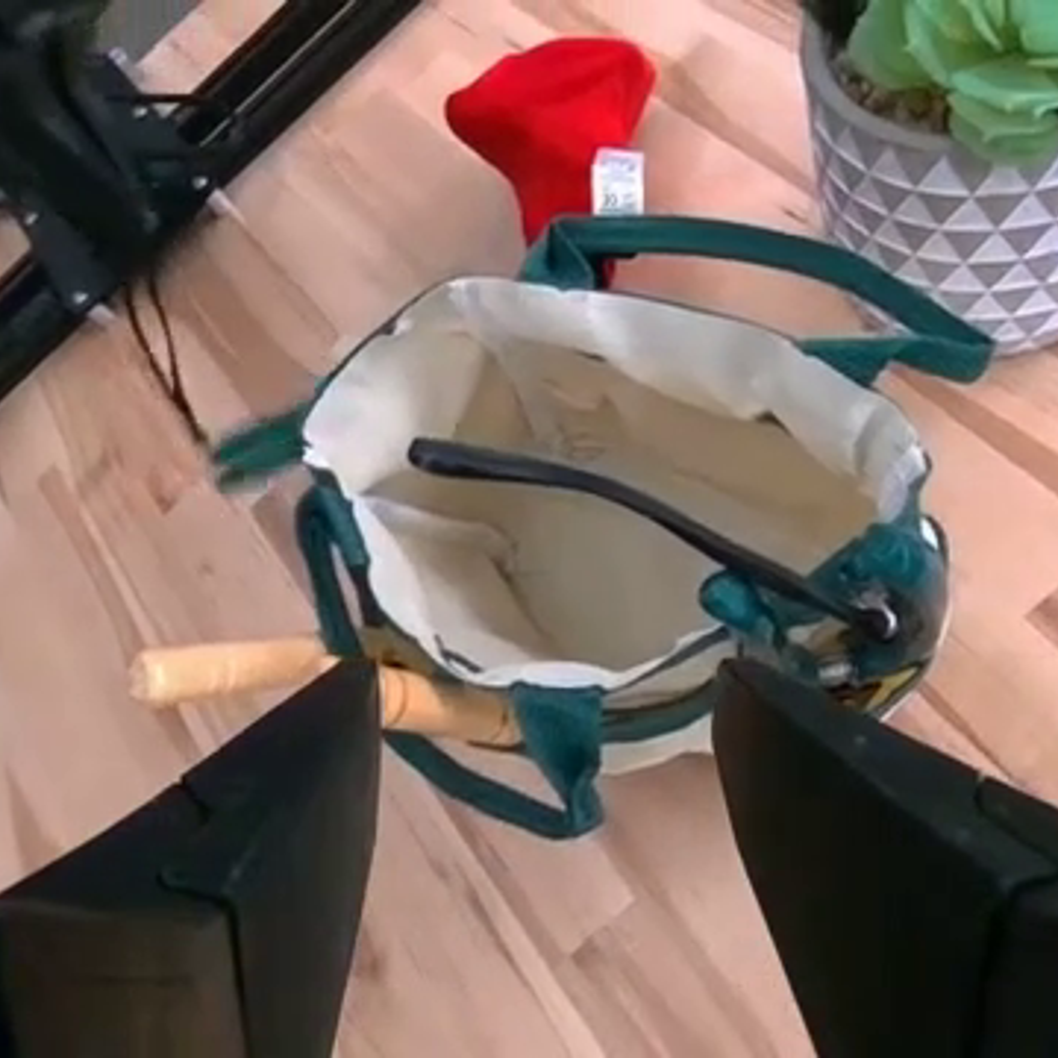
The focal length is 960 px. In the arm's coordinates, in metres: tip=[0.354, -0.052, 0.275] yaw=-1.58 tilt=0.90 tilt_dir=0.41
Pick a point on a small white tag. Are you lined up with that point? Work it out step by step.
Small white tag: pixel (615, 163)
Where the gripper would land if lowered vertically: (861, 886)
Gap right in the image ~ -0.048 m
Gap up in the image ~ 0.296 m
Image right, in the arm's axes = (cos(yaw), sin(yaw)) = (cos(-1.58), sin(-1.58)) = (-0.009, -1.000)
Image up, in the arm's axes = (-sin(yaw), cos(yaw)) = (1.000, -0.009)
Move = gap right * image right + gap up * image up = -0.048 * (-0.009, -1.000) + 0.296 * (1.000, -0.009) = (0.296, 0.045) m
New position = tip + move = (0.354, -0.052) + (0.296, 0.045) = (0.650, -0.007) m
Length of the move = sqrt(0.296**2 + 0.045**2) = 0.299 m
Lined up (within 0.02 m)? 0.299 >= 0.02, so no
